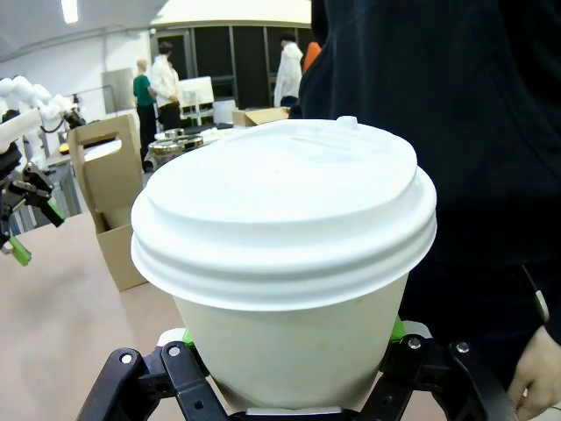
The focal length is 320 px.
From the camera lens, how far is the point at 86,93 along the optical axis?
4808 millimetres

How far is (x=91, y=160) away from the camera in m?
0.401

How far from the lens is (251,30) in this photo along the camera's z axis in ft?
19.757

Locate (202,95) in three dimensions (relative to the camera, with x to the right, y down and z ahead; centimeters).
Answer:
(-121.8, -189.2, 461.9)

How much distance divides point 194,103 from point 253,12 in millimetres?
2799

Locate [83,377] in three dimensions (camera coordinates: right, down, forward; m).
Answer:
(-0.206, 0.167, 0.259)

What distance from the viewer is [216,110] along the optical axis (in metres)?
4.407

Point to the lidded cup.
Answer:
[289, 264]

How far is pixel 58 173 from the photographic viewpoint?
1.872 m

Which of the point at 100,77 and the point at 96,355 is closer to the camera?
the point at 96,355

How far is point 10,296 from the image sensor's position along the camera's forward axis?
0.384 metres

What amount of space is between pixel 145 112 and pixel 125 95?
5.873 ft

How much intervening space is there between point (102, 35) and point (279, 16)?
3.644 metres

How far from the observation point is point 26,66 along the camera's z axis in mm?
3926

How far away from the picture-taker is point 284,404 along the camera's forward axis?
8.9 centimetres

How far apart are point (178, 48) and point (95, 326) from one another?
633.3cm

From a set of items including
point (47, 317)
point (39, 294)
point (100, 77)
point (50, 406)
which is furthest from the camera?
point (100, 77)

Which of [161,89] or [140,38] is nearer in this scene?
[161,89]
